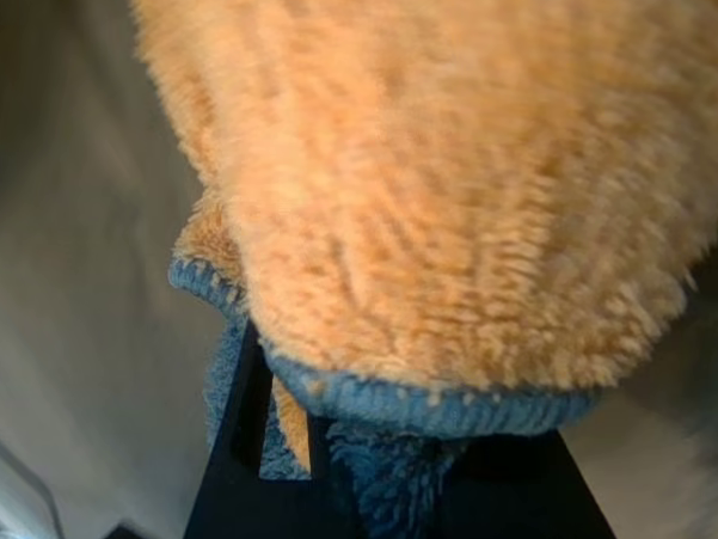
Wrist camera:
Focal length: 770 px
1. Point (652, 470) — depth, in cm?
roughly 16.0 centimeters
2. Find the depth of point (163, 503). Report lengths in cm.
roughly 51.0 centimeters
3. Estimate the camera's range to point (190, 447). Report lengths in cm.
roughly 37.2 centimeters
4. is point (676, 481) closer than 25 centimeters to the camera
yep
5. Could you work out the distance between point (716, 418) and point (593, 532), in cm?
roughly 6.9 centimeters
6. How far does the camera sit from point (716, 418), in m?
roughly 0.139 meters
